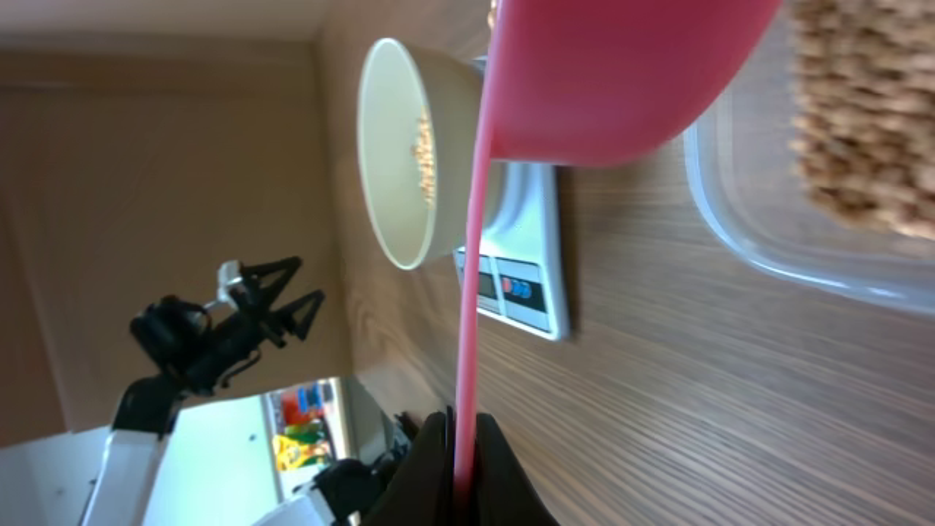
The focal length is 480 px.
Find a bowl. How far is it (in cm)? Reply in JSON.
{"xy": [420, 85], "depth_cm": 28.2}
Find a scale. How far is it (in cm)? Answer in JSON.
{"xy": [520, 290], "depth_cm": 37.9}
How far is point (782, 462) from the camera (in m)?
0.224
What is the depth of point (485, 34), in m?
0.402
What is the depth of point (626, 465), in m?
0.325
